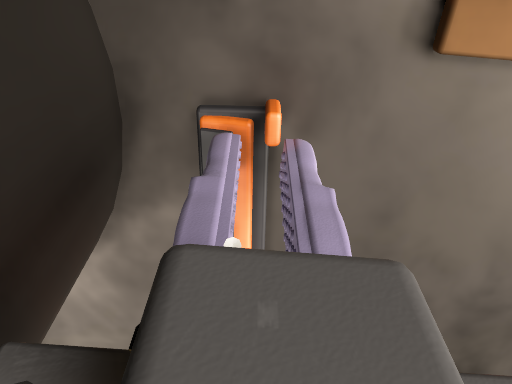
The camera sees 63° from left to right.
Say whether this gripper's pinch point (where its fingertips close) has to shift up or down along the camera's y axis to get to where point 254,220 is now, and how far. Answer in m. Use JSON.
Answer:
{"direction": "down", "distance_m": 0.028}

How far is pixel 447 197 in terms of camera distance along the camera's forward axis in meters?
0.192

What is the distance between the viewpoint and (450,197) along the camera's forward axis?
0.629ft

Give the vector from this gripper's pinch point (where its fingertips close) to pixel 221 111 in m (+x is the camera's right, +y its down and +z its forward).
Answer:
(-0.016, -0.017, -0.002)

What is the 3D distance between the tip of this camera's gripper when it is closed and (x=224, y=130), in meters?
0.018

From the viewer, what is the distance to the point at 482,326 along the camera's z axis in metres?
0.235

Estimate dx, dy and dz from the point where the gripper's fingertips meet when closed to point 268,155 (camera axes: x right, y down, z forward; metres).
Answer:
(0.003, -0.001, 0.010)

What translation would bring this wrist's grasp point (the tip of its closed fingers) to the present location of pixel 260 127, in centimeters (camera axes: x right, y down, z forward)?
(0.0, -1.1, 0.1)

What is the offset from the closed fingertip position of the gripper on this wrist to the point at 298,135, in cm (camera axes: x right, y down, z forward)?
(1.6, -0.9, 0.9)

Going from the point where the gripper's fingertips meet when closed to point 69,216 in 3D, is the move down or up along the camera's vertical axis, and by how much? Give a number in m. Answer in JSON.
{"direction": "down", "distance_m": 0.023}

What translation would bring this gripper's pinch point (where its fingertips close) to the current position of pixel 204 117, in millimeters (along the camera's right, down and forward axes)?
(-23, -15, -2)

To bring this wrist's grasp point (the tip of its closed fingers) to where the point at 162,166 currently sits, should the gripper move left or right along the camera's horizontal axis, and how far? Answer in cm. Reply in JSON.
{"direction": "left", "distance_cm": 4.4}

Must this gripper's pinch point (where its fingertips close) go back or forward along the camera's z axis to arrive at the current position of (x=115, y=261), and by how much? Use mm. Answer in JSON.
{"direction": "forward", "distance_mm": 46}

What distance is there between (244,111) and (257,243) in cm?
6.6

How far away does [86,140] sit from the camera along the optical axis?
139 millimetres

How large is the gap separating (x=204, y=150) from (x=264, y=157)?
0.026 metres

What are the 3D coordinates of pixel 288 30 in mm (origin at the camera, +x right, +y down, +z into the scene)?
(12, -61, 155)

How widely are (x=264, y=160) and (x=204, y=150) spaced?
0.085 ft

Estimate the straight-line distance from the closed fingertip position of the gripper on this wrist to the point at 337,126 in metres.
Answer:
0.035

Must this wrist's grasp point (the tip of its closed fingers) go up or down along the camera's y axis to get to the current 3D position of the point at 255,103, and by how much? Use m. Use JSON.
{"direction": "up", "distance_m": 0.021}
